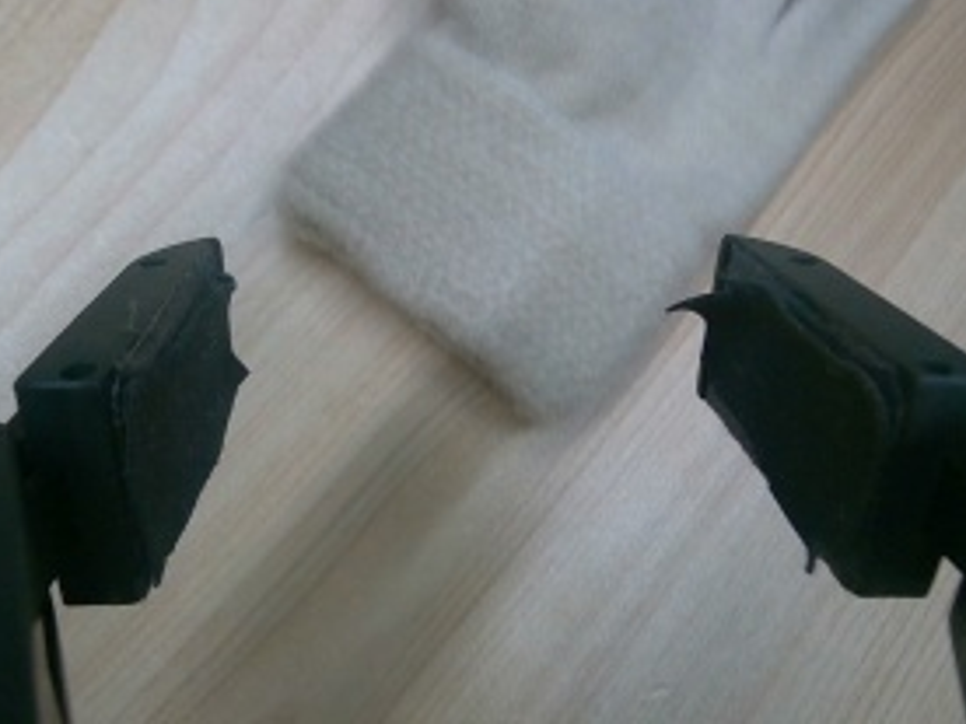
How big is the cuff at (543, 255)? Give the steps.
Physical size ≈ 8.0 cm
Edges: (351, 102), (650, 340)
Size in pixels = √((650 − 351)² + (340 − 102)²) = 382 px
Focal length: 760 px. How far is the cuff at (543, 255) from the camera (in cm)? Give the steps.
Distance = focal length × physical size ÷ size in pixels = 760 × 8.0 ÷ 382 = 15.9 cm
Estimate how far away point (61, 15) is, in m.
0.17
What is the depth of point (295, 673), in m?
0.14
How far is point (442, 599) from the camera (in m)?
0.14
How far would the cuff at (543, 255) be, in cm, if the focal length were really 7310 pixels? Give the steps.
Distance = focal length × physical size ÷ size in pixels = 7310 × 8.0 ÷ 382 = 153.1 cm
